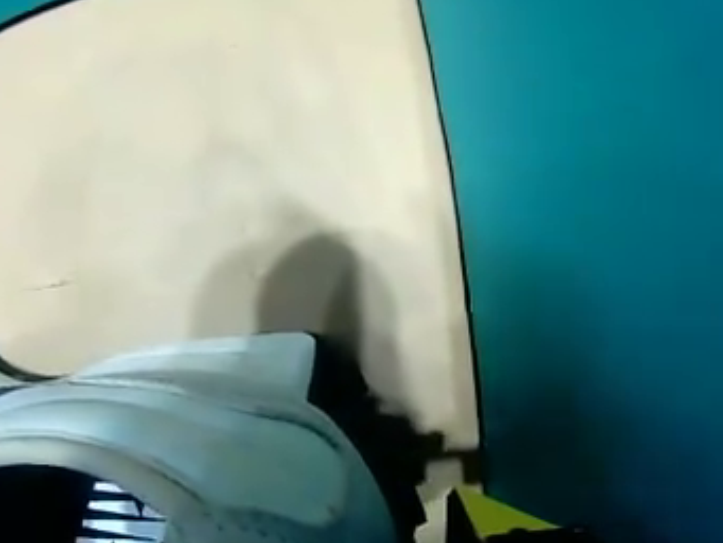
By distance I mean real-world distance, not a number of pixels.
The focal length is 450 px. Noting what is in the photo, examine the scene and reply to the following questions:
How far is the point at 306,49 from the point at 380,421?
14.5 cm

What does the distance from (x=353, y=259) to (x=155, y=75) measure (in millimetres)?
110

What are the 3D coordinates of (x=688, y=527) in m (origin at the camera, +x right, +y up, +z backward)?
(0.058, -0.044, -0.054)

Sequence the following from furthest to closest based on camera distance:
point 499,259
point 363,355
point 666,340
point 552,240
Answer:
point 363,355 → point 499,259 → point 552,240 → point 666,340

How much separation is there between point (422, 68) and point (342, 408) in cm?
13.5

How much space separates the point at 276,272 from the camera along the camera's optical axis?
15.6 cm

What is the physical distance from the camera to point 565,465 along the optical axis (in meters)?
0.10

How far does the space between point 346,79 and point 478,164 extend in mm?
64

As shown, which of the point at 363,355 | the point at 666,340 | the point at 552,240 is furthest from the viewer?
the point at 363,355

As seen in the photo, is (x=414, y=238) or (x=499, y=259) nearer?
(x=499, y=259)

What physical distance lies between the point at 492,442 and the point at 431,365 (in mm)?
36

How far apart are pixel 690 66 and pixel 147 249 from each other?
0.16 m

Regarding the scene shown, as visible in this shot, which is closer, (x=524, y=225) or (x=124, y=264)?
(x=524, y=225)

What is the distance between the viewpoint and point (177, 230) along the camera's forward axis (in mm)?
153

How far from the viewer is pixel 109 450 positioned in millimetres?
65

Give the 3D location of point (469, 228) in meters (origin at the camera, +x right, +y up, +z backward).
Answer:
(0.037, 0.015, -0.151)

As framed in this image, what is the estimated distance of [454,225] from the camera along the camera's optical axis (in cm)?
16.4

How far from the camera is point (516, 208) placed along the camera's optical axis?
117mm

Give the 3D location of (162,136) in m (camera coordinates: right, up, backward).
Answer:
(-0.075, 0.053, -0.154)

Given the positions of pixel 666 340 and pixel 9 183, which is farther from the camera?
pixel 9 183

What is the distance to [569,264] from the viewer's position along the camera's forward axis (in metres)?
0.09

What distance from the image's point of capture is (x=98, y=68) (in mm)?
152

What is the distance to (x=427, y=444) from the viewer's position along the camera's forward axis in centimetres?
15.7
